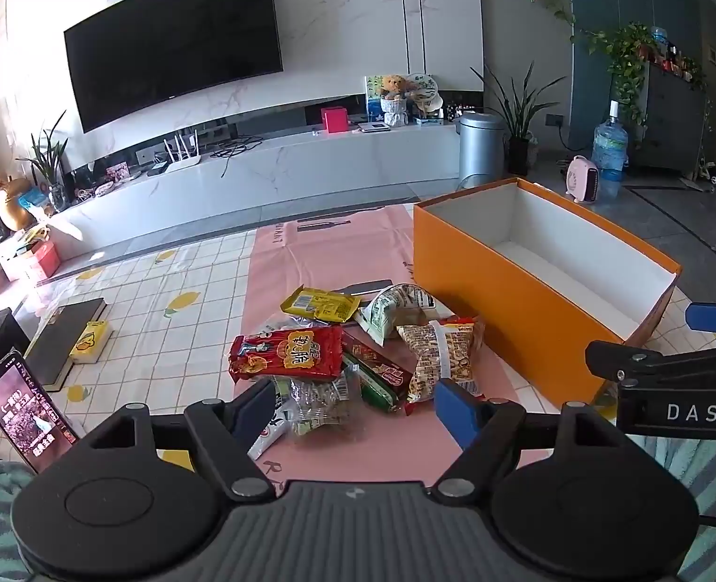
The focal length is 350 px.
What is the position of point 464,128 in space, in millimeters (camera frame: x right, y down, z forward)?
(546, -834, 1604)

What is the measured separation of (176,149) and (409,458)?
2.02m

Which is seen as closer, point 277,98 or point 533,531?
point 533,531

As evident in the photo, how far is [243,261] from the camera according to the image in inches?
22.58

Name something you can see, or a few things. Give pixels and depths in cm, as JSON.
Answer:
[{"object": "pink mat", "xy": [325, 255], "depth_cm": 56.0}, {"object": "orange box", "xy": [494, 288], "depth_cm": 34.3}]

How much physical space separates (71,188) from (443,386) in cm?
252.8

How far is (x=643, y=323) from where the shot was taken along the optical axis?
0.24 m

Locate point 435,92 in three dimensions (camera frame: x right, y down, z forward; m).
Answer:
(0.444, -1.145, 1.756)

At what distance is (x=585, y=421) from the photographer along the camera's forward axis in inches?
3.10

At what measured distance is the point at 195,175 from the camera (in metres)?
1.62

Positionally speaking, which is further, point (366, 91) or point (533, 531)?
point (366, 91)

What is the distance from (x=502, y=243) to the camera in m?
0.56

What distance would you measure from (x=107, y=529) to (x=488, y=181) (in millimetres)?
1937

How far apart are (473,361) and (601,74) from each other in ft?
9.10

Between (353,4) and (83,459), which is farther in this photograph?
(353,4)

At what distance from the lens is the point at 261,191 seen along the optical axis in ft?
5.78

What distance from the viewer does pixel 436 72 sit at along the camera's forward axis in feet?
5.73

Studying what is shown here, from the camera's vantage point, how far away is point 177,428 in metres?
0.08
